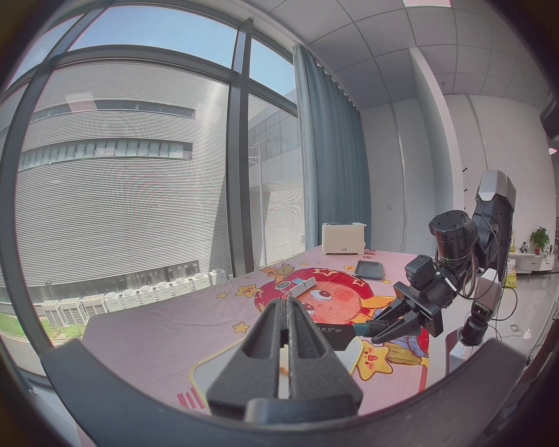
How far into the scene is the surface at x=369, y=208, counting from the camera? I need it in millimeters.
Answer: The camera is 2525mm from the surface at x=369, y=208.
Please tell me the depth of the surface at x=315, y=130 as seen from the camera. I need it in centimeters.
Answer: Roughly 117.8cm.
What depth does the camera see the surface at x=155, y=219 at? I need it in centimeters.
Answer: 67.3cm.
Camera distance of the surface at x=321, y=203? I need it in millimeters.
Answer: Close to 1206mm.
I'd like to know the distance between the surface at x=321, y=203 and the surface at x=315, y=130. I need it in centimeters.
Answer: Roughly 65.0cm.
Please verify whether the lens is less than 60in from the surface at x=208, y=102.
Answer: Yes.
